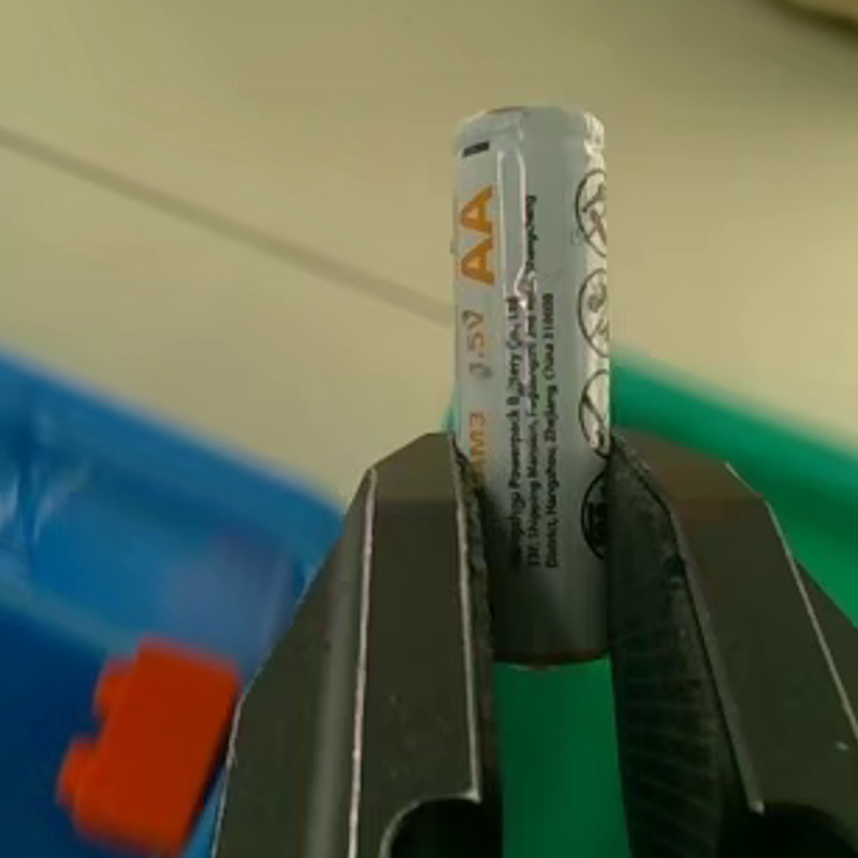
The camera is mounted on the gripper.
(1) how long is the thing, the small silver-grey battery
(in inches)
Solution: 1.8 inches
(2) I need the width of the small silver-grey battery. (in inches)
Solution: 0.5 inches
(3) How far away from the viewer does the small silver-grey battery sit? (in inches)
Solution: 3.6 inches
